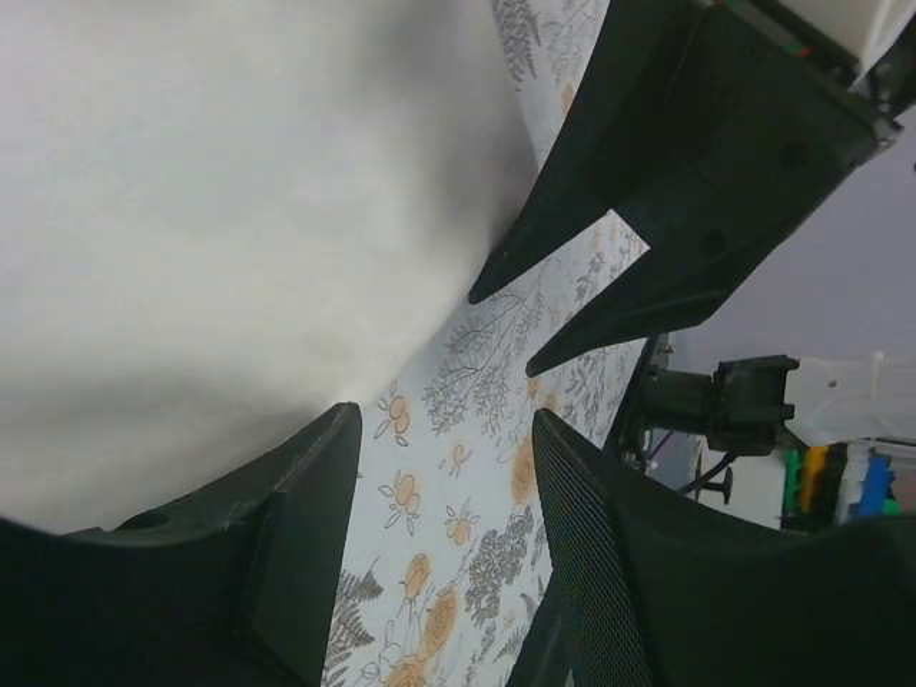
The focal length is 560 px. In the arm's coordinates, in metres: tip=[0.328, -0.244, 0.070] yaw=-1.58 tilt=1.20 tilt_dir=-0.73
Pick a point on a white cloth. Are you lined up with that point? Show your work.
White cloth: at (259, 192)
Where the gripper would land, going straight down: (298, 396)
Offset right in the picture: about -0.015 m
Offset up in the picture: about 0.061 m
Picture right, in the arm's axes = (cos(yaw), sin(yaw)) = (cos(-1.58), sin(-1.58)) = (-0.009, -1.000)
Picture up, in the arm's axes = (-sin(yaw), cos(yaw)) = (1.000, -0.009)
Move = offset right * picture right + offset up * picture up = -0.015 * (-0.009, -1.000) + 0.061 * (1.000, -0.009) = (0.061, 0.014) m
Target = tip + move = (0.328, -0.244) + (0.061, 0.014) = (0.389, -0.230) m
Distance to move = sqrt(0.061^2 + 0.014^2) = 0.063 m
Lined up (within 0.02 m)? 0.063 >= 0.02, so no
